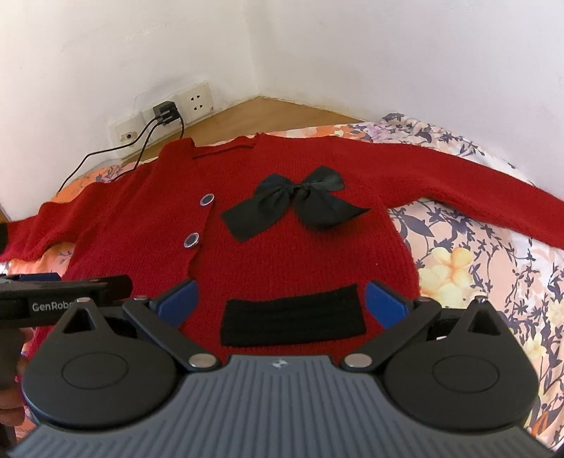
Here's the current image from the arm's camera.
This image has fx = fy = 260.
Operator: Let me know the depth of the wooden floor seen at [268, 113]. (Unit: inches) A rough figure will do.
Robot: Its depth is about 24 in.
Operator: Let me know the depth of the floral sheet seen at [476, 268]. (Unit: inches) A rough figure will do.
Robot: Its depth is about 9 in.
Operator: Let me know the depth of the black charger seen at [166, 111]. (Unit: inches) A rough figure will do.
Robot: Its depth is about 19 in.
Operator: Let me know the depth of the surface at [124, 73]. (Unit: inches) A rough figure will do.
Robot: Its depth is about 18 in.
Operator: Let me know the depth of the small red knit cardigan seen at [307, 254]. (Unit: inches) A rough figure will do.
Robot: Its depth is about 10 in.
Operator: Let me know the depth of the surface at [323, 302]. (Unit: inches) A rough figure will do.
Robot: Its depth is about 9 in.
